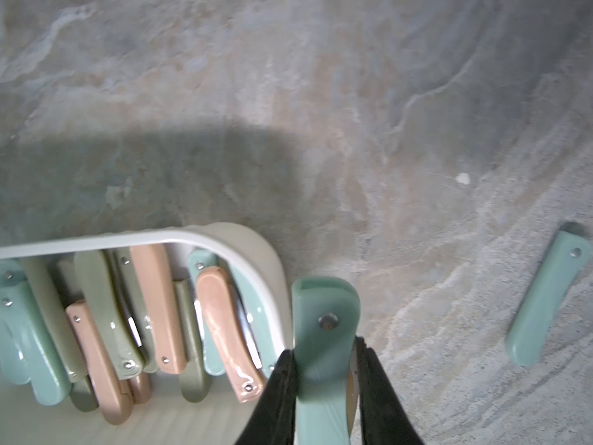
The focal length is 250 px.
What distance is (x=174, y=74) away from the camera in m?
0.169

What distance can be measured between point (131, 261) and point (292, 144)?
0.139 metres

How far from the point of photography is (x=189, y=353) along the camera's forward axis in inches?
7.96

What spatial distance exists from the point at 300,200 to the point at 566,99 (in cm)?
18.0

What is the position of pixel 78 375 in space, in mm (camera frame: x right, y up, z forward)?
(-165, -109, 211)

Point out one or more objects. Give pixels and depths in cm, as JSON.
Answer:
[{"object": "teal fruit knife", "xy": [323, 308], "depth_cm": 7.5}]

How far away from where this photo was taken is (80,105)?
18.1 centimetres

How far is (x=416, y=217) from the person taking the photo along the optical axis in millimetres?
167

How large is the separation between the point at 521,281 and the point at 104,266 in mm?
297

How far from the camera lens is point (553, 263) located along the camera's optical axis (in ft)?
0.504

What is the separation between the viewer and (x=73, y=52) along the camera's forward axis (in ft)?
0.568

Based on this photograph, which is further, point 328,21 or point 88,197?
point 88,197

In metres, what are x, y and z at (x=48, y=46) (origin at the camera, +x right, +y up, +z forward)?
(-0.155, 0.104, 0.174)

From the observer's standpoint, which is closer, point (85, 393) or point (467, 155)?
point (467, 155)

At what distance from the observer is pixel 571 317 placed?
169 millimetres

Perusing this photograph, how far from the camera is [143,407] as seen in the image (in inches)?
8.32

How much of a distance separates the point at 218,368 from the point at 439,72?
248mm
